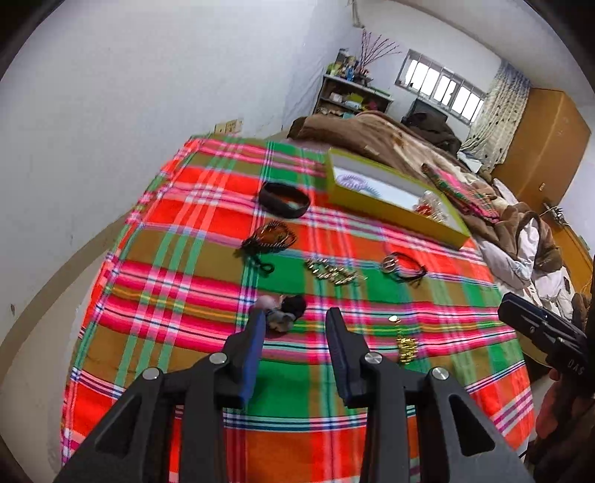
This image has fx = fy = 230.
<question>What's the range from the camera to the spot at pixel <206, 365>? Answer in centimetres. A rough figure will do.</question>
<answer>The camera is 7 cm from the spot at pixel <206, 365>.</answer>
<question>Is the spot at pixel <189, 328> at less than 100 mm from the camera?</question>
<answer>No.</answer>
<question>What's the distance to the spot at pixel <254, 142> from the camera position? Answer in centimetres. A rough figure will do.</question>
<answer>The spot at pixel <254, 142> sits about 40 cm away.</answer>
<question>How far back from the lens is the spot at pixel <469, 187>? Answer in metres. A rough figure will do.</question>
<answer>Roughly 0.85 m from the viewpoint.</answer>
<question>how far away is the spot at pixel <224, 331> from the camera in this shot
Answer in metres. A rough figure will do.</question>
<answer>It's roughly 0.16 m from the lens.</answer>
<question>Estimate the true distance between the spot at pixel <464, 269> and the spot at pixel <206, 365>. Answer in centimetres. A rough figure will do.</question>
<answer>About 39 cm.</answer>
